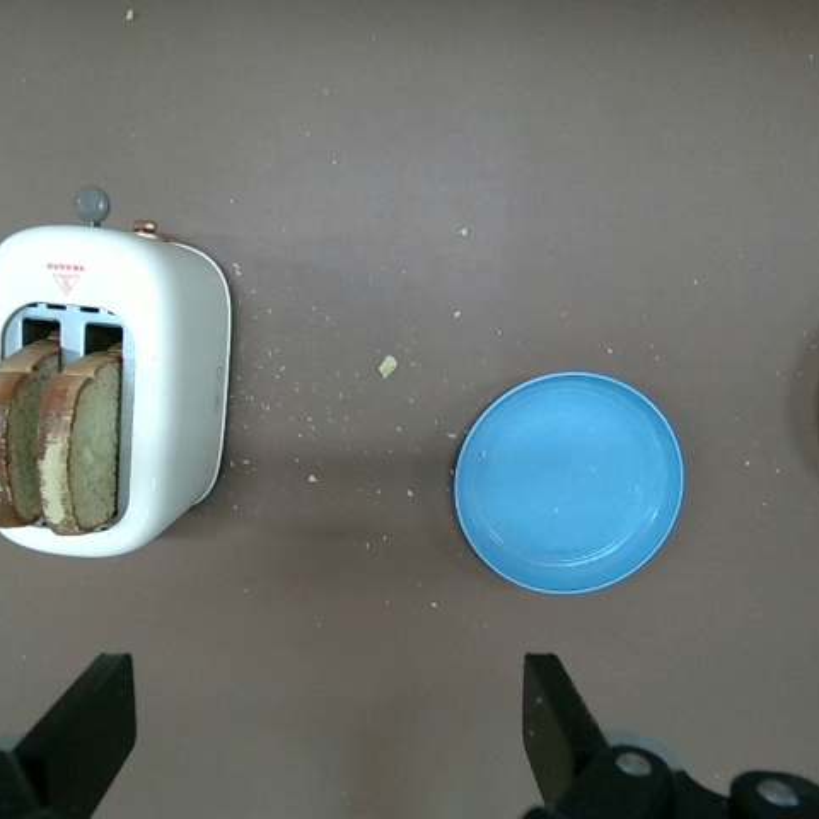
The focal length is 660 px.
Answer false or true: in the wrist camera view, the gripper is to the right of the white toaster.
True
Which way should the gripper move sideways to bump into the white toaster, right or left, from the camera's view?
Left
